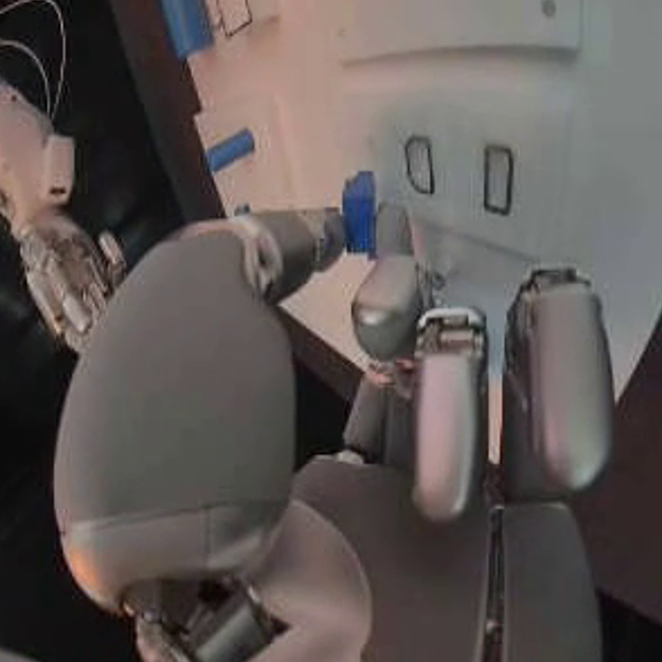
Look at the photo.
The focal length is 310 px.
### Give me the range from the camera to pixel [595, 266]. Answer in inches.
3.6 in.

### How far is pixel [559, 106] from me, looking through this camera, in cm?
That's 7.3 cm.

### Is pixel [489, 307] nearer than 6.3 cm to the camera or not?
No.

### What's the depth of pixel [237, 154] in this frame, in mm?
It's 201 mm away.

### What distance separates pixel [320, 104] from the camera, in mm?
Close to 152 mm.

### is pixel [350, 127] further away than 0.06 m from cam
Yes.

